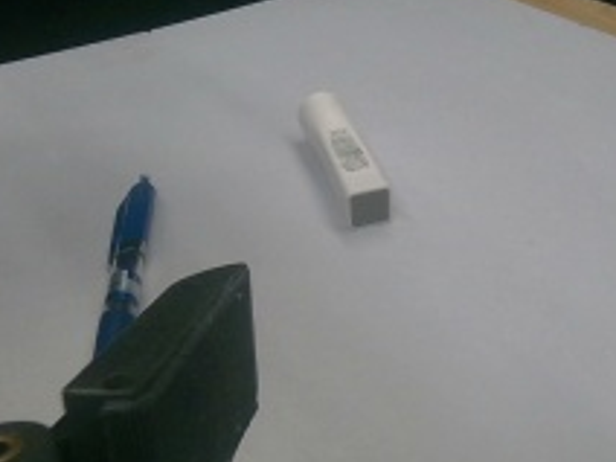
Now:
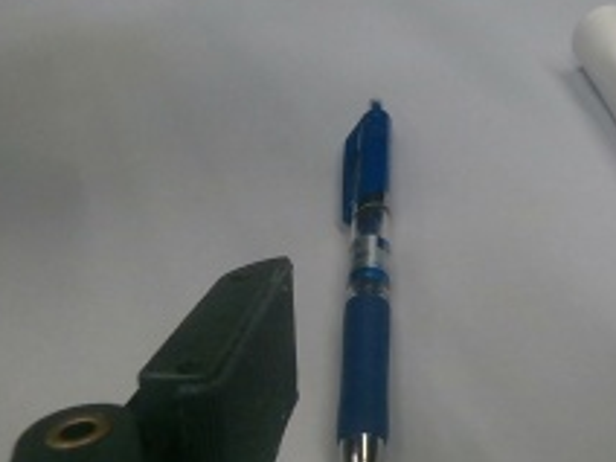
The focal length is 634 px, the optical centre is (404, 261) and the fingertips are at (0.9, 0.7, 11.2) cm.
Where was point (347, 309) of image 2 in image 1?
[99, 321]
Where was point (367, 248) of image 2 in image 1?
[120, 279]
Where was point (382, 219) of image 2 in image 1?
[137, 260]
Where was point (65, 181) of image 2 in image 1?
out of view
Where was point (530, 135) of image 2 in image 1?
[262, 189]
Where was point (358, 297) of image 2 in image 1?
[109, 312]
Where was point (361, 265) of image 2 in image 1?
[115, 291]
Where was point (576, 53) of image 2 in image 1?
[302, 126]
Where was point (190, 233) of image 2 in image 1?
out of view
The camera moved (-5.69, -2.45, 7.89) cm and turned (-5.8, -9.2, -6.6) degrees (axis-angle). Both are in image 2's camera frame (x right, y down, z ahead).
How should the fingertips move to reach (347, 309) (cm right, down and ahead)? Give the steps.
In image 1: (99, 321)
Lens distortion: small
Corrected for the turn = (99, 321) rotated by (5.8, 9.2, 6.6) degrees = (216, 227)
Disparity in x = 216 - 347 = -131 px
Pixels from centre = 216 - 404 = -188 px
Depth = (focal length * move right - pixels from centre * move ahead) / disparity = (634 * (-5.69) - (-188) * 7.89) / (-131) = (-3607.46 - (-1483.32)) / (-131) = -2124.14 / (-131) = 16.2 cm
Right of the camera = (x - centre x) * depth / focal length = (347 - 404) * 16.2 / 634 = -1.5 cm
Down from the camera = (y - centre y) * depth / focal length = (309 - 261) * 16.2 / 634 = 1.2 cm
From the fingertips = (right, down, depth) - fingertips = (-1.5, 1.2, 16.2) - (0.9, 0.7, 11.2) = (-2.4, 0.5, 5.0) cm
If I closed now, would that point be between the fingertips? no
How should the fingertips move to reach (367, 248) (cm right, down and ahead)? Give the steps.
In image 1: (120, 279)
Lens distortion: small
Corrected for the turn = (120, 279) rotated by (5.8, 9.2, 6.6) degrees = (237, 190)
Disparity in x = 237 - 367 = -130 px
Pixels from centre = 237 - 404 = -167 px
Depth = (focal length * move right - pixels from centre * move ahead) / disparity = (634 * (-5.69) - (-167) * 7.89) / (-130) = (-3607.46 - (-1317.63)) / (-130) = -2289.83 / (-130) = 17.6 cm
Right of the camera = (x - centre x) * depth / focal length = (367 - 404) * 17.6 / 634 = -1.0 cm
Down from the camera = (y - centre y) * depth / focal length = (248 - 261) * 17.6 / 634 = -0.4 cm
From the fingertips = (right, down, depth) - fingertips = (-1.0, -0.4, 17.6) - (0.9, 0.7, 11.2) = (-1.9, -1.1, 6.4) cm
If I closed now, would that point be between the fingertips? no
